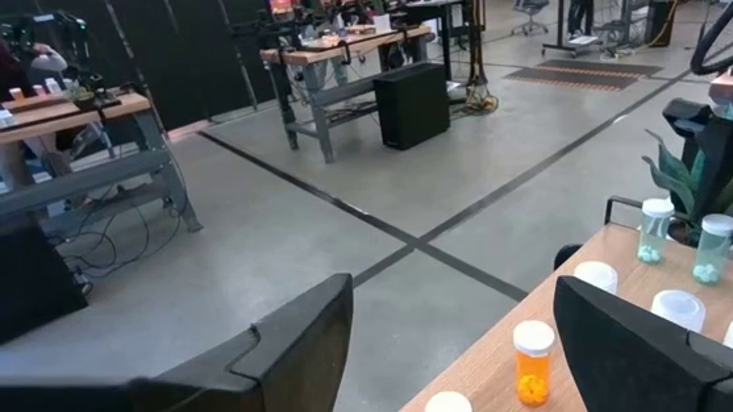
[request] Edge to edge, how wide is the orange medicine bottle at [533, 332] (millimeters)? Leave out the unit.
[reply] 22
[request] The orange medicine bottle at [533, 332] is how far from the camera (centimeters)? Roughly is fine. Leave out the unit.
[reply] 28
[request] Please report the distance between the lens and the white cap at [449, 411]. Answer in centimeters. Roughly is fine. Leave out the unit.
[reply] 24
